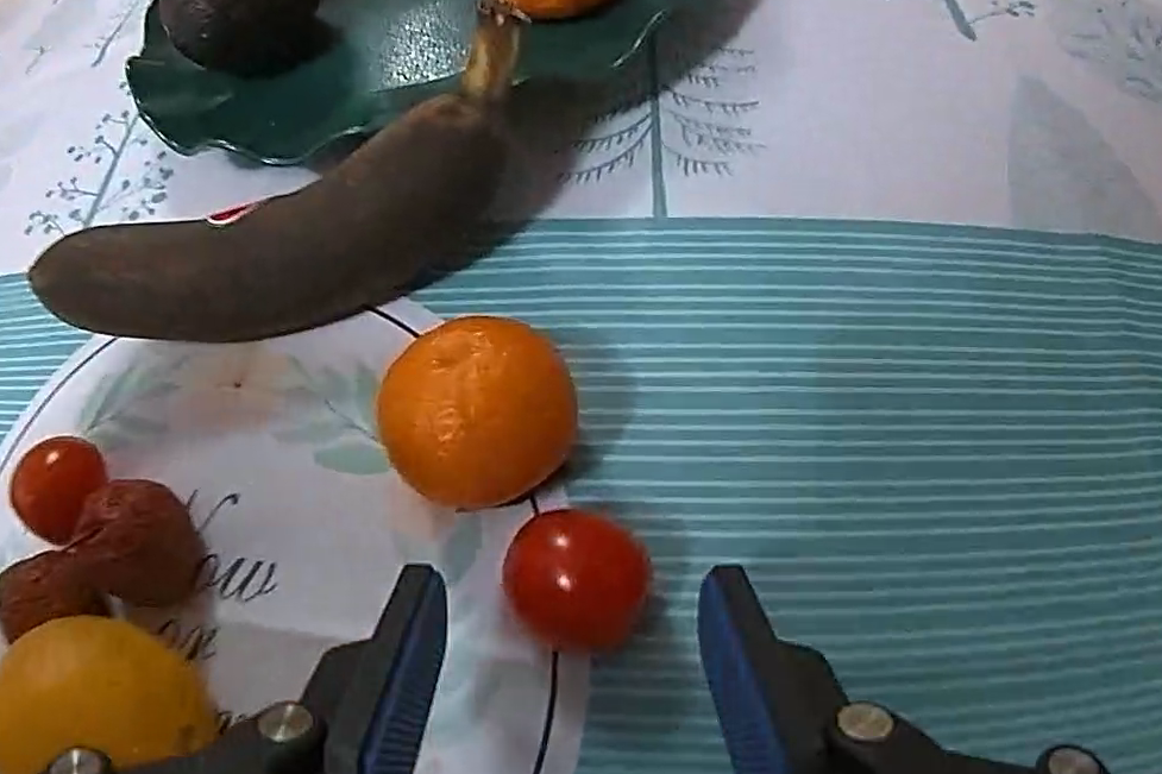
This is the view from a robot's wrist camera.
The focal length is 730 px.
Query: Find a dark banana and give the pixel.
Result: (286, 256)
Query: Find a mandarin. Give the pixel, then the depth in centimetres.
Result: (476, 428), 13.0 cm
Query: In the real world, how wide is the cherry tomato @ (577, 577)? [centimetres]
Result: About 2.8 cm.
